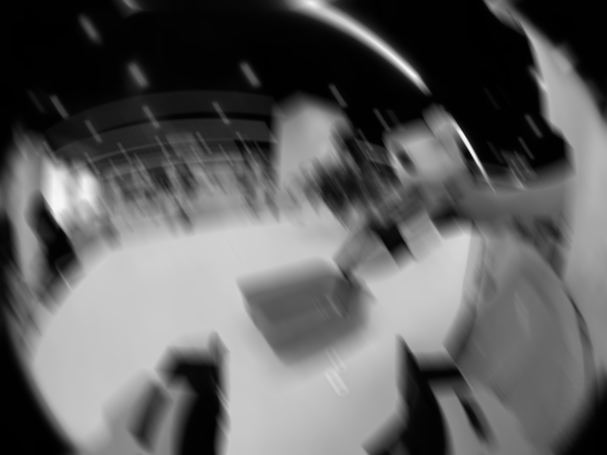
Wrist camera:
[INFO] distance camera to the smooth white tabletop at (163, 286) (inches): 14.0
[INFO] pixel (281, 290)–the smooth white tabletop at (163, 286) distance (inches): 11.5
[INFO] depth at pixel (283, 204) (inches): 122.0
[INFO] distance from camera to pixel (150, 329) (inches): 8.9
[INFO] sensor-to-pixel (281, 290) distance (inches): 12.9
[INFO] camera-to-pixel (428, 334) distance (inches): 10.1
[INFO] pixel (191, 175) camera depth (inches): 158.7
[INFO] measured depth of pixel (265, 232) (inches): 32.0
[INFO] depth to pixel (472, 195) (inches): 6.2
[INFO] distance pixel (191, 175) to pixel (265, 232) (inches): 181.2
